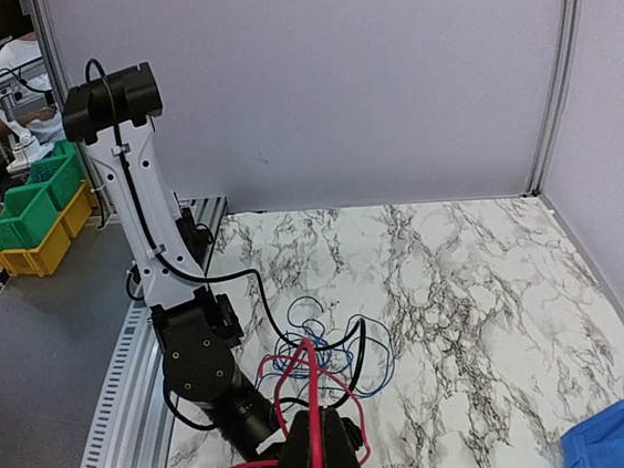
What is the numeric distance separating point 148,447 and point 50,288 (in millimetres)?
432

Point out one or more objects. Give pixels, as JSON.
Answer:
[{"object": "red cable", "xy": [313, 395]}]

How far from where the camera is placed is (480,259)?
0.629 metres

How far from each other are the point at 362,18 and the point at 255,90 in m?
0.243

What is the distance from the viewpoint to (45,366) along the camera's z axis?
50.4 cm

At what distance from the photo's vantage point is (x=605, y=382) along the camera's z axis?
41.0 cm

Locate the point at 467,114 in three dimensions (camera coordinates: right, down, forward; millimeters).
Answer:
(319, -245, 716)

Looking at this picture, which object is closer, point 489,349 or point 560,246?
point 489,349

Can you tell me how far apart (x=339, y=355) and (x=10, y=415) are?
537 millimetres

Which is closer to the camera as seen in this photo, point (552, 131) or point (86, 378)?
point (86, 378)

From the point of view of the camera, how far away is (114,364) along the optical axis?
51.1cm

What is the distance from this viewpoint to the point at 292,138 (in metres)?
0.756

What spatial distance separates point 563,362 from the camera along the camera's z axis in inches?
17.74

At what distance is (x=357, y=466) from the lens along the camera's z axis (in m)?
0.066

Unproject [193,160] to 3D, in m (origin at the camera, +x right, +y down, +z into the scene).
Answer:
(-0.256, -0.157, 0.786)

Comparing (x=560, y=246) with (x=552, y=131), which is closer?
(x=560, y=246)

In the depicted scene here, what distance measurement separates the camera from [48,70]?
60.2cm

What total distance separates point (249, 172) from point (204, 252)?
0.212 metres
